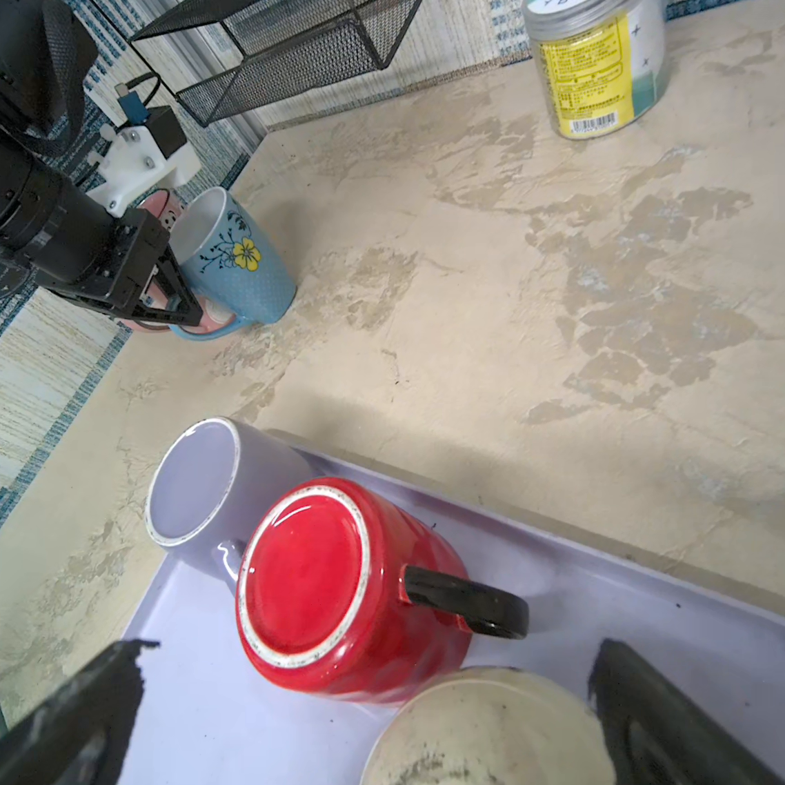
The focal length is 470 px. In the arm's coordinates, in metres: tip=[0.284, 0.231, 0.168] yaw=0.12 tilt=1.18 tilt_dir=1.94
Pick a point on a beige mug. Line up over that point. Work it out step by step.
Beige mug: at (481, 746)
Going straight down, the gripper lands at: (478, 708)
Gap right in the picture ≈ 0.001 m
Gap up in the picture ≈ -0.009 m
Picture right, in the arm's axes = (cos(yaw), sin(yaw)) = (cos(0.12), sin(0.12)) = (0.993, 0.120)
Picture up, in the arm's axes = (-sin(yaw), cos(yaw)) = (-0.120, 0.993)
Move = gap right × picture right + gap up × picture up = 0.001 × (0.993, 0.120) + (-0.009) × (-0.120, 0.993) = (0.002, -0.009) m
Goal = tip + move = (0.284, 0.231) + (0.002, -0.009) = (0.286, 0.222) m
Distance to move = √(0.002² + (-0.009)²) = 0.009 m
Lined up already (within 0.02 m)? 0.009 < 0.02, so yes
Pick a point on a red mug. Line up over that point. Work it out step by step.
Red mug: at (322, 574)
Going straight down, the gripper lands at: (478, 708)
Gap right in the picture ≈ -0.058 m
Gap up in the picture ≈ 0.047 m
Picture right, in the arm's axes = (cos(yaw), sin(yaw)) = (cos(0.12), sin(0.12)) = (0.993, 0.120)
Picture up, in the arm's axes = (-sin(yaw), cos(yaw)) = (-0.120, 0.993)
Move = gap right × picture right + gap up × picture up = -0.058 × (0.993, 0.120) + 0.047 × (-0.120, 0.993) = (-0.063, 0.040) m
Goal = tip + move = (0.284, 0.231) + (-0.063, 0.040) = (0.221, 0.271) m
Distance to move = √((-0.063)² + 0.040²) = 0.075 m
Lined up already (within 0.02 m)? 0.075 ≥ 0.02, so no
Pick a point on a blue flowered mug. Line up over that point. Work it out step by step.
Blue flowered mug: at (243, 265)
Going straight down, the gripper lands at: (478, 708)
Gap right in the picture ≈ -0.164 m
Gap up in the picture ≈ 0.319 m
Picture right, in the arm's axes = (cos(yaw), sin(yaw)) = (cos(0.12), sin(0.12)) = (0.993, 0.120)
Picture up, in the arm's axes = (-sin(yaw), cos(yaw)) = (-0.120, 0.993)
Move = gap right × picture right + gap up × picture up = -0.164 × (0.993, 0.120) + 0.319 × (-0.120, 0.993) = (-0.201, 0.297) m
Goal = tip + move = (0.284, 0.231) + (-0.201, 0.297) = (0.083, 0.528) m
Distance to move = √((-0.201)² + 0.297²) = 0.359 m
Lined up already (within 0.02 m)? 0.359 ≥ 0.02, so no
